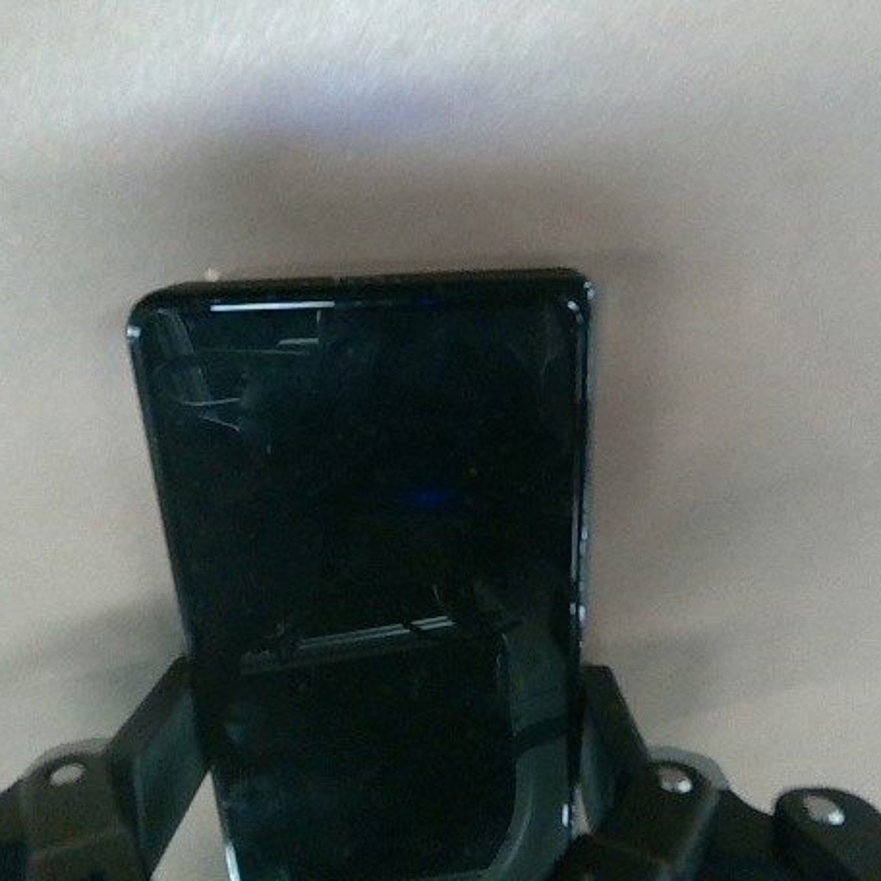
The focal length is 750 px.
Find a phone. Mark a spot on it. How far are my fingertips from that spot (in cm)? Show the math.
Where the fingertips would meet: at (400, 692), depth ≈ 16.4 cm
Phone: at (369, 441), depth ≈ 11.4 cm
Ahead = object depth − fingertip depth = 11.4 − 16.4 = -5.0 cm
Right of the fingertips ≈ -0.1 cm
Down from the fingertips ≈ -5.7 cm
Distance = √(ahead² + right² + down²) = √((-5.0)² + (-0.1)² + (-5.7)²) = 7.6 cm
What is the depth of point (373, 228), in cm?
11.8
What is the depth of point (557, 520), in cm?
12.0
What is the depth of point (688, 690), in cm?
15.3
